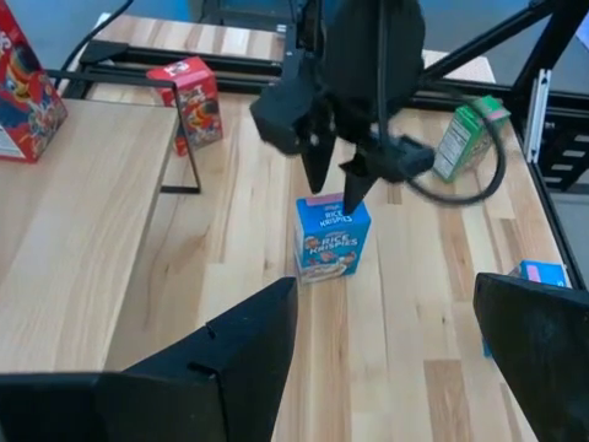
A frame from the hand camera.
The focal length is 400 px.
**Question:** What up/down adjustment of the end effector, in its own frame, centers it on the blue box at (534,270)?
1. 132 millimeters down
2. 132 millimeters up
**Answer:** 1.

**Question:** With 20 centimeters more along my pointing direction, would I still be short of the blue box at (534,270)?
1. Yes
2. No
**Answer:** 1.

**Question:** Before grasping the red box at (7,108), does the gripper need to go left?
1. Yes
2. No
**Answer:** 1.

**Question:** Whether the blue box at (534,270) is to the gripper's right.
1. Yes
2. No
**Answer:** 1.

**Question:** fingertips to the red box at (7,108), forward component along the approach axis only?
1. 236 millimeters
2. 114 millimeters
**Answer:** 1.

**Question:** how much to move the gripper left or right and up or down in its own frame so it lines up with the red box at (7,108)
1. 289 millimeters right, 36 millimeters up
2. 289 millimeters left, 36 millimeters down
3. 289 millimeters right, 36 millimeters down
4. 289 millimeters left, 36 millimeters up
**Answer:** 4.

